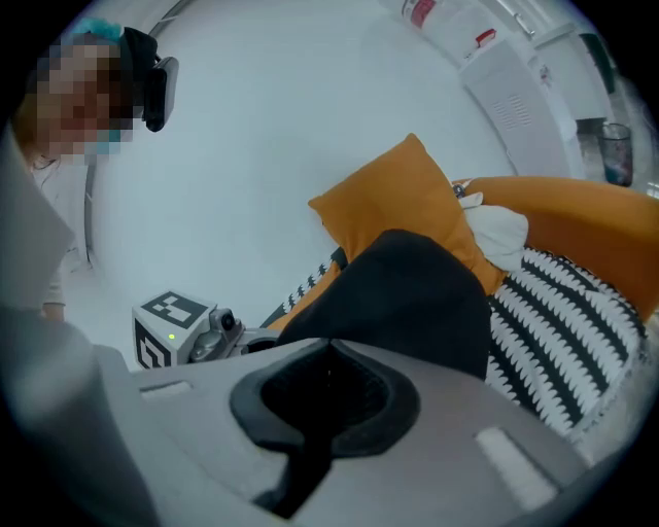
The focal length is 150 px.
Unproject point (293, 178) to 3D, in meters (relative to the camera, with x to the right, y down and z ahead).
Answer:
(-0.124, -0.302, 0.508)

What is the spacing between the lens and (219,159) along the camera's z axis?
473 mm

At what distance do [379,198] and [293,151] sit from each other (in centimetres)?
35.4

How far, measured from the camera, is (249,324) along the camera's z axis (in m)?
0.775

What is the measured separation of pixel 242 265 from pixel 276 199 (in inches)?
12.97

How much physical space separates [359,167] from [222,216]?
574 mm

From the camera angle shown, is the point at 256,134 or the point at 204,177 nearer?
the point at 256,134

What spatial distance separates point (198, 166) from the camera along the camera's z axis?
477 millimetres

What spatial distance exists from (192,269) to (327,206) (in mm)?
774

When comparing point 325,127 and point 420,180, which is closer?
point 420,180

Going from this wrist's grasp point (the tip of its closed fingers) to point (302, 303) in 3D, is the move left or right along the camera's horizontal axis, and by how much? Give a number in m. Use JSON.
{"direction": "left", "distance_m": 0.087}

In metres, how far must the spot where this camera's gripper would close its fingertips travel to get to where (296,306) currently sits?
0.485

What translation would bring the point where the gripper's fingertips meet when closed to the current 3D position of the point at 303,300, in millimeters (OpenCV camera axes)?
(-85, 83, 443)

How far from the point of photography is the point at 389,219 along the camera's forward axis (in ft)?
1.186

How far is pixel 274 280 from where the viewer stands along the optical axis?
0.664 metres

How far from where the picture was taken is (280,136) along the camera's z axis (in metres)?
0.450

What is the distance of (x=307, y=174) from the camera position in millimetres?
502

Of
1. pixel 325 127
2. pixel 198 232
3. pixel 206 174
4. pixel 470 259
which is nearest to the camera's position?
pixel 470 259

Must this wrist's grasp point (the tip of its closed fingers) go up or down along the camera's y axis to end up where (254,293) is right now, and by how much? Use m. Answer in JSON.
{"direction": "down", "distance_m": 0.097}

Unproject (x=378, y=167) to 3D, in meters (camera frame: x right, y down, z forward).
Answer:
(0.138, -0.264, 0.377)

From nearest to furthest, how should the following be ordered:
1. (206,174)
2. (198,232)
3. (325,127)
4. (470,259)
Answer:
(470,259)
(325,127)
(206,174)
(198,232)

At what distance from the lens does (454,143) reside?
0.408m

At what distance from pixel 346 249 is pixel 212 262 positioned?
2.097 feet

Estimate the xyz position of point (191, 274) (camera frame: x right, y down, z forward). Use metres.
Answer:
(-0.737, 0.062, 0.670)

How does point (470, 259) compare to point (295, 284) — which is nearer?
point (470, 259)

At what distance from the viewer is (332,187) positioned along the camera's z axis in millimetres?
464

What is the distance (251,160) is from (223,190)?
17.0 centimetres
